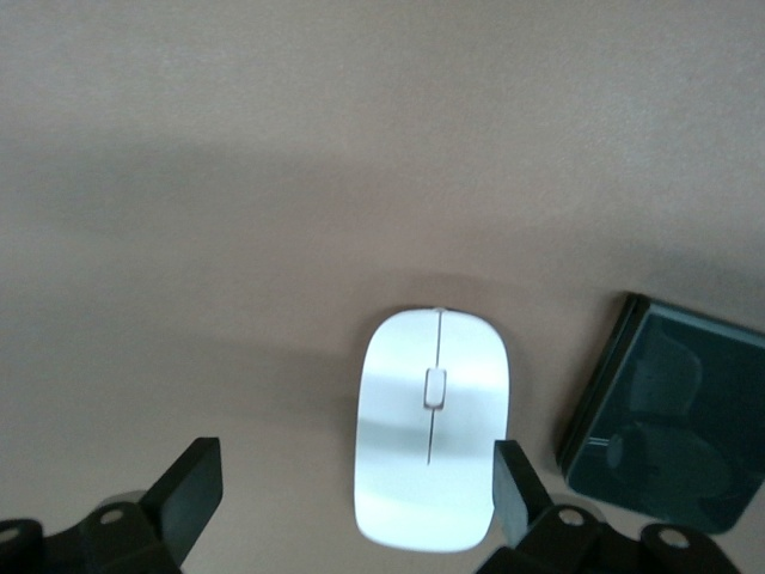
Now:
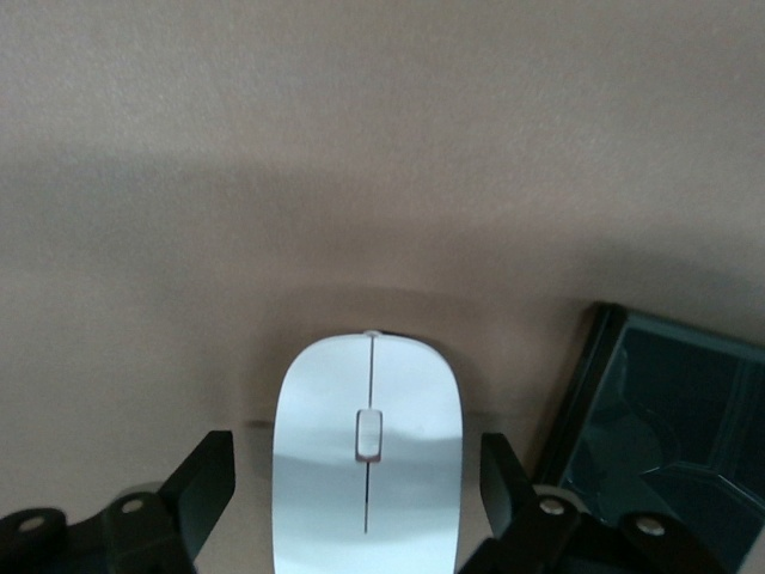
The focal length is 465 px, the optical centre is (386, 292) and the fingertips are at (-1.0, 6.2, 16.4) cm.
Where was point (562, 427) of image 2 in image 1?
[591, 394]
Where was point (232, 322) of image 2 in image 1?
[328, 296]
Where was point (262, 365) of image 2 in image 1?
[351, 331]
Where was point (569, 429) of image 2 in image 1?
[596, 397]
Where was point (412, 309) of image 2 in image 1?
[472, 291]
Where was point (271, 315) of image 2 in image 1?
[360, 291]
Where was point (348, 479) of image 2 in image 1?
[417, 422]
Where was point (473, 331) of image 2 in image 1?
[521, 312]
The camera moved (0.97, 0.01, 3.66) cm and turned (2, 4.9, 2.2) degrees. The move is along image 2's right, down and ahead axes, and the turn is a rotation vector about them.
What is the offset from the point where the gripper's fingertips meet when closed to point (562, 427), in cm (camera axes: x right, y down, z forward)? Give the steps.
Same point in image 1: (591, 394)
Lens distortion: small
Without the rotation = (591, 394) rotated by (-2, -4.9, -2.2) degrees = (550, 400)
Parallax in y = 400 - 427 = -27 px
Pixels from centre = 400 - 292 = 108 px
Depth = (focal length * move down - pixels from centre * move ahead) / parallax = (465 * 0.01 - 108 * 3.66) / (-27) = (4.65 - 395.28) / (-27) = -390.63 / (-27) = 14.5 cm
Right of the camera = (x - centre x) * depth / focal length = (562 - 386) * 14.5 / 465 = 5.5 cm
Down from the camera = (y - centre y) * depth / focal length = (427 - 292) * 14.5 / 465 = 4.2 cm
From the fingertips = (right, down, depth) - fingertips = (5.5, 4.2, 14.5) - (-1.0, 6.2, 16.4) = (6.5, -2.0, -1.9) cm
Between the fingers? no
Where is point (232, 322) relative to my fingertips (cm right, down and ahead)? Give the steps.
Same point in image 1: (328, 296)
Lens distortion: small
Without the rotation = (328, 296) rotated by (-2, -4.9, -2.2) degrees = (288, 315)
Parallax in x = 288 - 232 = 56 px
Pixels from centre = 288 - 386 = -98 px
Depth = (focal length * move right - pixels from centre * move ahead) / parallax = (465 * 0.97 - (-98) * 3.66) / 56 = (451.05 - (-358.68)) / 56 = 809.73 / 56 = 14.5 cm
Right of the camera = (x - centre x) * depth / focal length = (232 - 386) * 14.5 / 465 = -4.8 cm
Down from the camera = (y - centre y) * depth / focal length = (322 - 292) * 14.5 / 465 = 0.9 cm
From the fingertips = (right, down, depth) - fingertips = (-4.8, 0.9, 14.5) - (-1.0, 6.2, 16.4) = (-3.8, -5.3, -1.9) cm
Between the fingers? no
